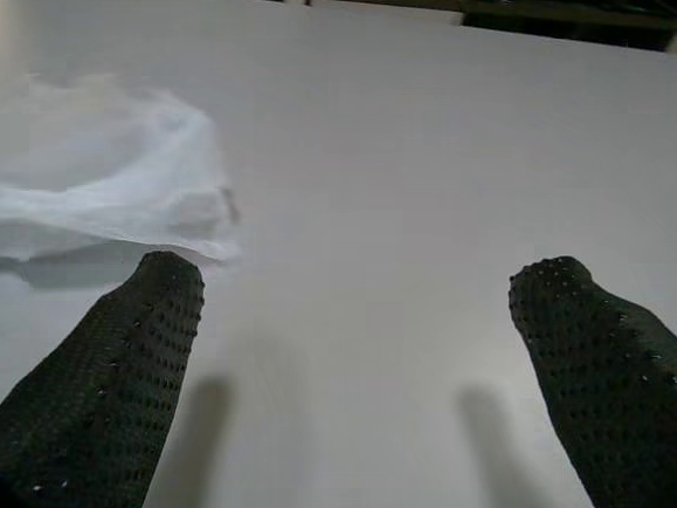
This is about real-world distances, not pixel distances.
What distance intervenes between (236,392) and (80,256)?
0.078 metres

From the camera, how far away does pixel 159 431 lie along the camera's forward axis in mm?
75

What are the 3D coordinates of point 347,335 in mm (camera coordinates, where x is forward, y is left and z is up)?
(153, -3, -26)

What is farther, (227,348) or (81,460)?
(227,348)

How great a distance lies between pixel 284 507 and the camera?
11.1 centimetres

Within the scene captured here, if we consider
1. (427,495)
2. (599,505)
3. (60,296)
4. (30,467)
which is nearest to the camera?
(30,467)

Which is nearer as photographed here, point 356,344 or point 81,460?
point 81,460

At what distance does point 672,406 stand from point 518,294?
0.041m

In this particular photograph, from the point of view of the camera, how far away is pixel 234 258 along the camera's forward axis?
17.4 centimetres

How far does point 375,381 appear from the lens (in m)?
0.142

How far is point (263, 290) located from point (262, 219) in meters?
0.042

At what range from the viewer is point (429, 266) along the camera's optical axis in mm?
187

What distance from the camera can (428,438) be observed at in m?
0.130

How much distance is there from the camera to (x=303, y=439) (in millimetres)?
124

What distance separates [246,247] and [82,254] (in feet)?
0.186

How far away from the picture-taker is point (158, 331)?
3.05 inches

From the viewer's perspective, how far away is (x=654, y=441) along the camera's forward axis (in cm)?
6.6

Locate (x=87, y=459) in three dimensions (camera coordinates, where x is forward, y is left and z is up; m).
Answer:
(0.059, 0.031, -0.026)

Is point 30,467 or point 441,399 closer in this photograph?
point 30,467

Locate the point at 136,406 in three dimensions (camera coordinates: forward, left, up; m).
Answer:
(0.069, 0.029, -0.022)

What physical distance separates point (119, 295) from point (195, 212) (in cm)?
11.3

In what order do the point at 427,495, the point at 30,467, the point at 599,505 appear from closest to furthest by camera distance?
1. the point at 30,467
2. the point at 599,505
3. the point at 427,495

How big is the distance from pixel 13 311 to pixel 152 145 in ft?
0.251
